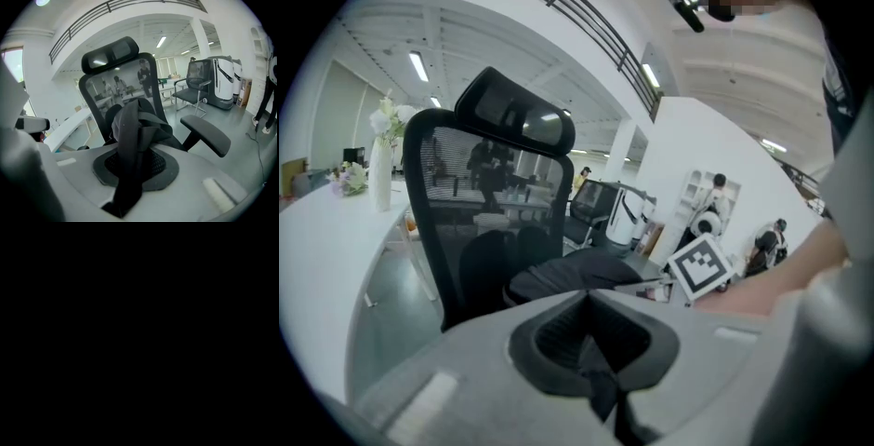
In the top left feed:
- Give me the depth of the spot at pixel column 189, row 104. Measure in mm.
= 1317
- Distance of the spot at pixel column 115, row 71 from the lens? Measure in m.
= 0.377
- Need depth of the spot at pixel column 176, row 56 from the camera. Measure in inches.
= 157.9
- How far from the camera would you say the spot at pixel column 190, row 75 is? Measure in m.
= 0.973
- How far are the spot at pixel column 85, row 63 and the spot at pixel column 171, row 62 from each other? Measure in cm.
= 628.2
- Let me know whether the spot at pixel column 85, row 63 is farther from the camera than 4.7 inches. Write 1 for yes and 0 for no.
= 1
